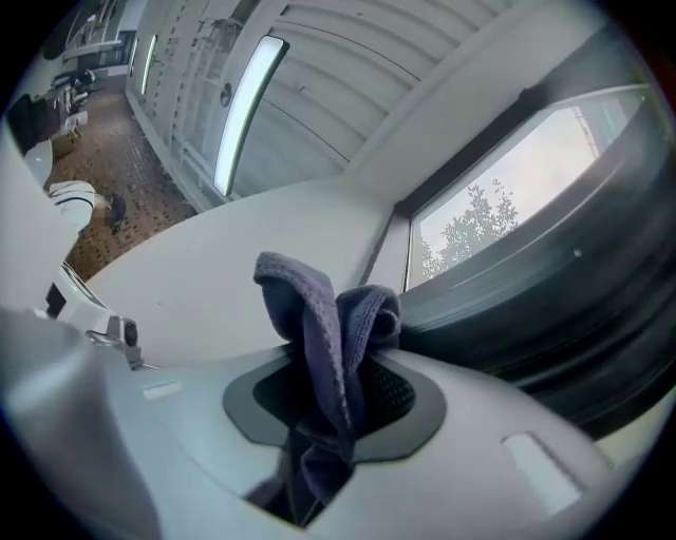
1. Out of the point at (281, 151) and the point at (249, 176), which is closer in? Tell me briefly.
It looks like the point at (281, 151) is nearer.
2. Out of the point at (355, 246) and the point at (301, 248), which is closer in? Tell me briefly.
It looks like the point at (301, 248) is nearer.
3. Out of the point at (226, 148) and the point at (338, 247), which is closer in? Tell me briefly.
It looks like the point at (338, 247) is nearer.
